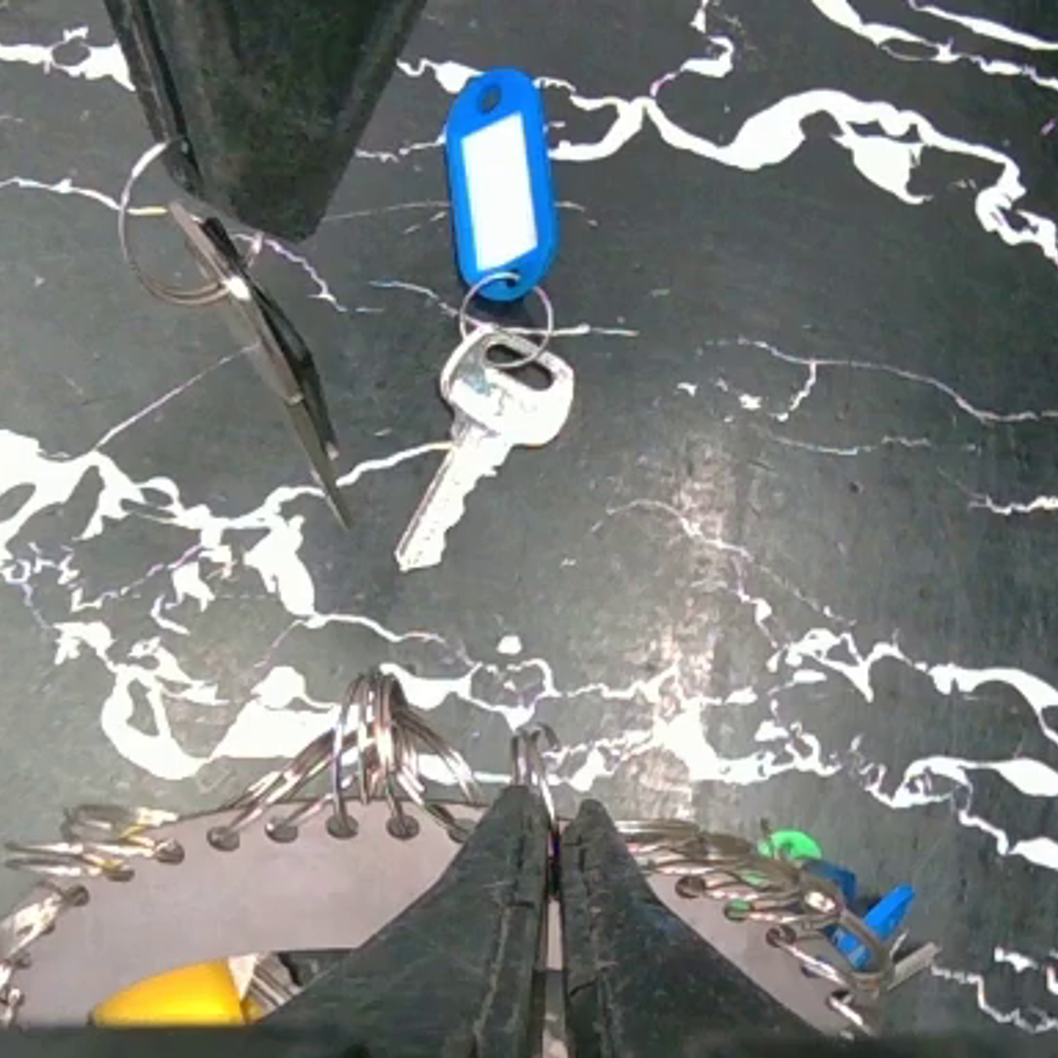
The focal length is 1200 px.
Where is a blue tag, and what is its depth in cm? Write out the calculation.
Location: (500, 163)
Endpoints: (488, 73), (512, 298)
Apparent size = sqrt((512 - 488)^2 + (298 - 73)^2) = 226 px
Physical size ≈ 4.7 cm
Distance from the camera = focal length * physical size / apparent size = 1200 * 4.7 / 226 = 25.0 cm
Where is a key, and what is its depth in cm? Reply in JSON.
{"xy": [508, 411], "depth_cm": 23.6}
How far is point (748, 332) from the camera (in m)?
0.251
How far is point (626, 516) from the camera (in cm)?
23.8
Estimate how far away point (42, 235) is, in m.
0.227
